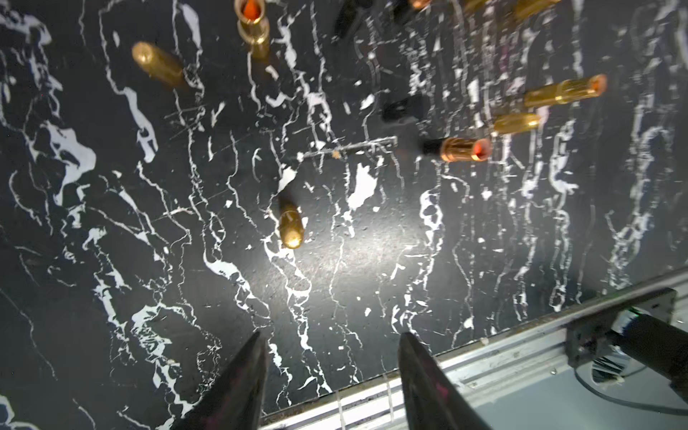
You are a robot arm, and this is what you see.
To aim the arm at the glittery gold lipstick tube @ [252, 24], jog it 0.05 m to the left and 0.12 m up.
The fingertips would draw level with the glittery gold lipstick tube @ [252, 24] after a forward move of 0.11 m.
